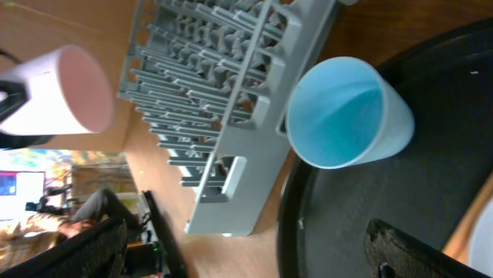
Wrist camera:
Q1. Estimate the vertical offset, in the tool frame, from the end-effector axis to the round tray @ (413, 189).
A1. 2.0 inches down

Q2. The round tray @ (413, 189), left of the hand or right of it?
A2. Right

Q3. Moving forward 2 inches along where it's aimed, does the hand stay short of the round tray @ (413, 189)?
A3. Yes

